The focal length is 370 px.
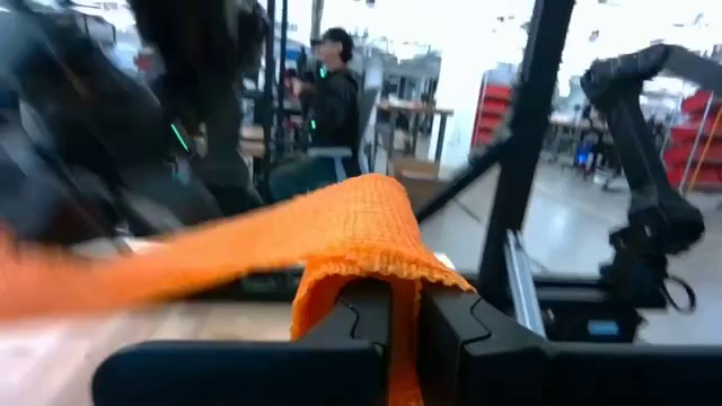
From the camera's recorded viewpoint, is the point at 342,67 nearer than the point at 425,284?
No

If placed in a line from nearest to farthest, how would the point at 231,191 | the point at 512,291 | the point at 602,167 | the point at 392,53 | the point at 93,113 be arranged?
the point at 93,113 → the point at 231,191 → the point at 512,291 → the point at 392,53 → the point at 602,167

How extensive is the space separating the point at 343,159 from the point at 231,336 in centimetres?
177.0

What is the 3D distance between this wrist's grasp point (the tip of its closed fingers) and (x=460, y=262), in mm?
2649

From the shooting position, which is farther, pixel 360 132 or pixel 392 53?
pixel 392 53

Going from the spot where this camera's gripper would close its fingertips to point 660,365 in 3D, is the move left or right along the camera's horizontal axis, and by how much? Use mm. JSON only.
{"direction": "right", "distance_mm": 18}

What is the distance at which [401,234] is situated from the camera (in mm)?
96

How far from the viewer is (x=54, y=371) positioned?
0.320m

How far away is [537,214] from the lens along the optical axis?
3877mm

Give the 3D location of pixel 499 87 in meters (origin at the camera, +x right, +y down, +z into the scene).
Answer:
(1.727, -1.508, 4.632)

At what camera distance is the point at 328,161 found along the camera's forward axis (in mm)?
2081

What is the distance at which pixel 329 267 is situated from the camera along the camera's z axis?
0.084 m

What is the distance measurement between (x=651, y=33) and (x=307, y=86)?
160.31 inches

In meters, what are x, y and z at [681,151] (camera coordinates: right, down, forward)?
(3.370, -0.574, 3.826)

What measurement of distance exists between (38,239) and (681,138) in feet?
16.789

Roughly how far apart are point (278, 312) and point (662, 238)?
535mm

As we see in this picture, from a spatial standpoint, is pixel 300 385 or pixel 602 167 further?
pixel 602 167

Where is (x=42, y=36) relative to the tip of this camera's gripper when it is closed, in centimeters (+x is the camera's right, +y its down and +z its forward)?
(-14.5, -9.0, 4.3)

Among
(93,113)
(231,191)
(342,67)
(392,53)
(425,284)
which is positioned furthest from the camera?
(392,53)

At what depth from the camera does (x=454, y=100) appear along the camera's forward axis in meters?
4.345

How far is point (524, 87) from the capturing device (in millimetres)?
418

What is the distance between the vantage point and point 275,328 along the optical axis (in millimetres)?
412

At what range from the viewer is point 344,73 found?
6.877 feet

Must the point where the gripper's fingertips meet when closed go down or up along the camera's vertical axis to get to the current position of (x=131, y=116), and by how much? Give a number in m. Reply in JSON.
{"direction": "up", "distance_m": 0.066}

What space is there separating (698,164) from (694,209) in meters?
4.434

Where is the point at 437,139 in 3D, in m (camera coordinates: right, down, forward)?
(0.843, -0.761, 4.182)
